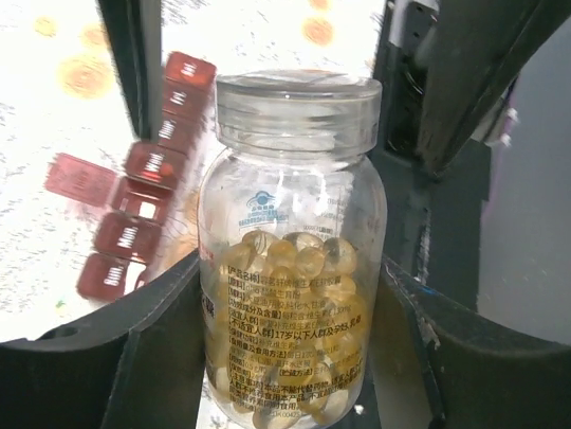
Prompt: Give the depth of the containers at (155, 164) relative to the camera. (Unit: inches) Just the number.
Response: 11.6

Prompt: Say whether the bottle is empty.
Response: No, it has many yellowish capsules in it.

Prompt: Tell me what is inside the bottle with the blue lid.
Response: The bottle's lid is clear, not blue, and it holds yellowish softgel capsules.

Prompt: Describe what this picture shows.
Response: A black gripper is around a clear bottle of yellowish softgel capsules with printed Chinese text, above a pale surface with orange spots where some reddish-brown block-like pieces lie.

